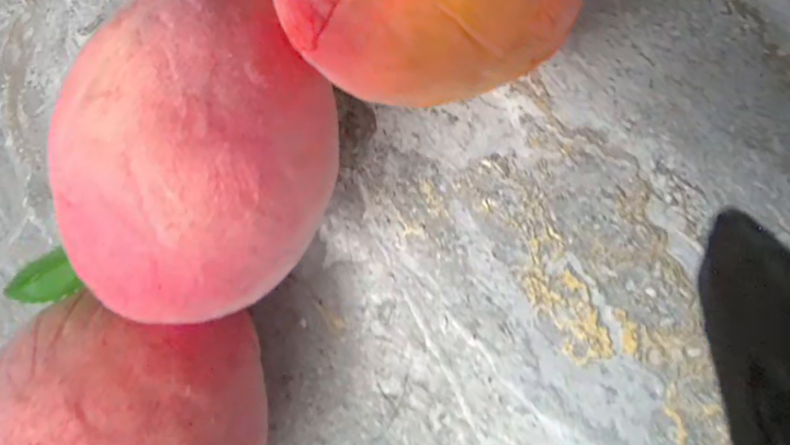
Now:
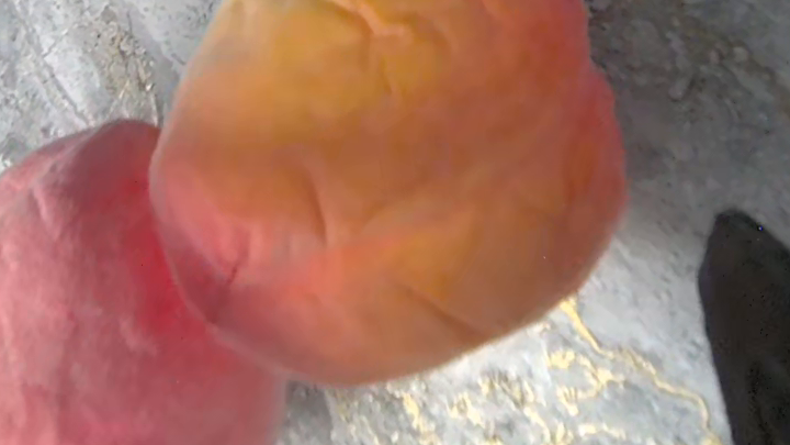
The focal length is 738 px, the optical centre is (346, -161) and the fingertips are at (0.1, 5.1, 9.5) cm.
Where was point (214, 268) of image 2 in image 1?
[319, 6]
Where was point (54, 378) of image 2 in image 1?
[203, 91]
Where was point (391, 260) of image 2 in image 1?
out of view
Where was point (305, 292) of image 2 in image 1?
[379, 18]
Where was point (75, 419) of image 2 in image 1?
[217, 116]
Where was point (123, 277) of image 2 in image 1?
[244, 37]
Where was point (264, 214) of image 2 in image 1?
out of view
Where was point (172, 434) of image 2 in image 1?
[277, 139]
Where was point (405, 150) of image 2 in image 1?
out of view
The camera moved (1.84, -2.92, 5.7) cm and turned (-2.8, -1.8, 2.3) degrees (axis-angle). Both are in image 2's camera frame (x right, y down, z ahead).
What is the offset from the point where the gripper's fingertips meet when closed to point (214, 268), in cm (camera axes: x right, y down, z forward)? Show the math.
Same point in image 1: (319, 6)
Lens distortion: small
Without the rotation = (319, 6) rotated by (2.8, 1.8, -2.3) degrees = (348, -31)
Disparity in y = -31 - 268 = -299 px
Pixels from centre = -31 - (-161) = 130 px
Depth = (focal length * move down - pixels from centre * move ahead) / disparity = (738 * (-2.92) - 130 * 5.7) / (-299) = (-2154.96 - 741) / (-299) = -2895.96 / (-299) = 9.7 cm
Right of the camera: about -1.7 cm
Down from the camera: about 5.3 cm
From the fingertips = (right, down, depth) - fingertips = (-1.7, 5.3, 9.7) - (0.1, 5.1, 9.5) = (-1.8, 0.2, 0.2) cm
If I closed now, would that point be between the fingertips? yes
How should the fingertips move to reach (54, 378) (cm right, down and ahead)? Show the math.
Same point in image 1: (203, 91)
Lens distortion: small
Without the rotation = (203, 91) rotated by (2.8, 1.8, -2.3) degrees = (238, 55)
Disparity in y = 55 - 378 = -323 px
Pixels from centre = 55 - (-161) = 216 px
Depth = (focal length * move down - pixels from centre * move ahead) / disparity = (738 * (-2.92) - 216 * 5.7) / (-323) = (-2154.96 - 1231.2) / (-323) = -3386.16 / (-323) = 10.5 cm
Right of the camera: about -4.2 cm
Down from the camera: about 7.2 cm
From the fingertips = (right, down, depth) - fingertips = (-4.2, 7.2, 10.5) - (0.1, 5.1, 9.5) = (-4.3, 2.1, 1.0) cm
If I closed now, would that point be between the fingertips? no
